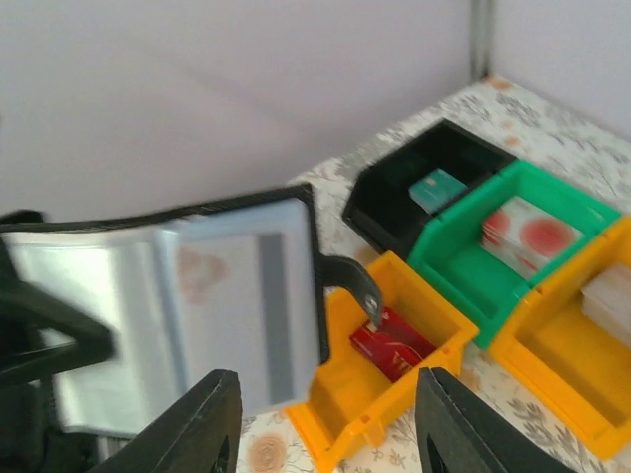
[INFO] depth order point (232, 288) vs point (392, 320) - farther: point (392, 320)
[INFO] point (451, 379) depth (from camera): 8 cm
[INFO] straight-line distance point (232, 288) to point (271, 212): 4 cm
[INFO] camera-to-point (431, 295) distance: 39 cm
[INFO] distance point (98, 156) to point (465, 77): 61 cm
[INFO] point (271, 212) depth value: 18 cm
[INFO] more distant of point (98, 156) / point (465, 77): point (465, 77)
[INFO] measured distance point (392, 320) to point (451, 379): 38 cm
